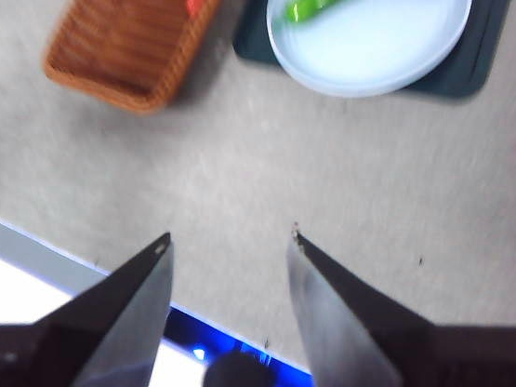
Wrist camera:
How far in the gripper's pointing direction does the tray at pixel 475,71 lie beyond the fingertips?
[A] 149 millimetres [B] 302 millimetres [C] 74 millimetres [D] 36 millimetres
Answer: [B] 302 millimetres
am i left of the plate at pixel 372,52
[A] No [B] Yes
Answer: [B] Yes
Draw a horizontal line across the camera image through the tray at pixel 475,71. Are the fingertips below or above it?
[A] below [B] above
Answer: [A] below
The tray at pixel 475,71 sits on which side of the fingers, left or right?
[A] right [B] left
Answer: [A] right
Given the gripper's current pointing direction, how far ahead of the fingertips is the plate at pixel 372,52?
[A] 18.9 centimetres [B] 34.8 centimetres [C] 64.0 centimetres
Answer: [B] 34.8 centimetres
